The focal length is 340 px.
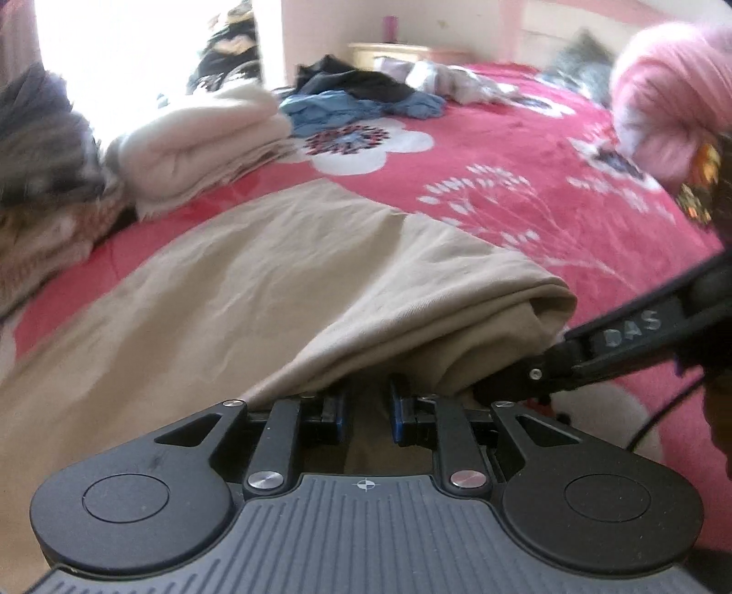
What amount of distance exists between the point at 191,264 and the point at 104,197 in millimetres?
215

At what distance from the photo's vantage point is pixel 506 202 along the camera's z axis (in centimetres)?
31.5

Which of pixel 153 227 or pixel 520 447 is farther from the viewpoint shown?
pixel 153 227

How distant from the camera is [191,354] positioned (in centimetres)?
16.9

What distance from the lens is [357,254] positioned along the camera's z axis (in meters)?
0.220

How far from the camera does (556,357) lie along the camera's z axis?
4.81 inches

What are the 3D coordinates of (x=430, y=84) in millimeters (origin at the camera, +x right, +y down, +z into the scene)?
(137, -470, 630)

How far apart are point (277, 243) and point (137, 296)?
4.00 inches

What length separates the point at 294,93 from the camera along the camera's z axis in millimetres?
621

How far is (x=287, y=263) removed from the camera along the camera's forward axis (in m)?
0.213

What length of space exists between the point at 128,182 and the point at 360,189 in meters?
0.267

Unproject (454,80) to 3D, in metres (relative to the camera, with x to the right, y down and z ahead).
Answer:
(0.197, -0.504, 0.648)

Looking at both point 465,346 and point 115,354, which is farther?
point 115,354

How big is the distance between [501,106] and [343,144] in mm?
452

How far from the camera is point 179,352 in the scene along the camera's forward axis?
0.557ft

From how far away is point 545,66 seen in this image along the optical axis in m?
1.086

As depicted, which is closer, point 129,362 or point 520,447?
point 520,447
